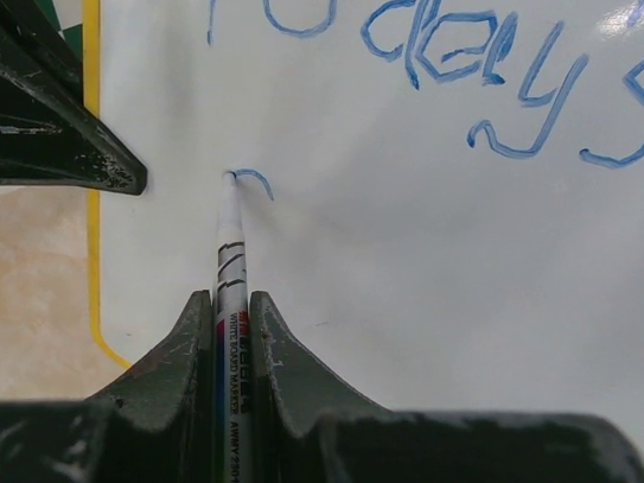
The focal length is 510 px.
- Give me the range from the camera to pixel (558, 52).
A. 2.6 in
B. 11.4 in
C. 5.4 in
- C
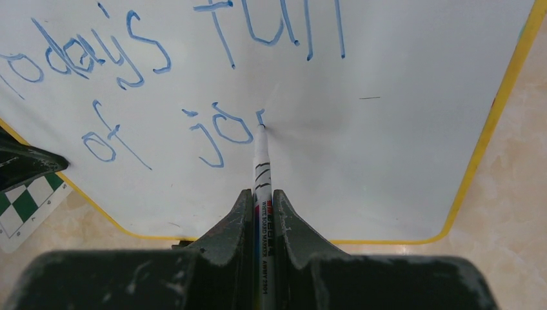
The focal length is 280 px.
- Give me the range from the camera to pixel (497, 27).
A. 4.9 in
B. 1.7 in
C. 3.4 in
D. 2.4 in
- A
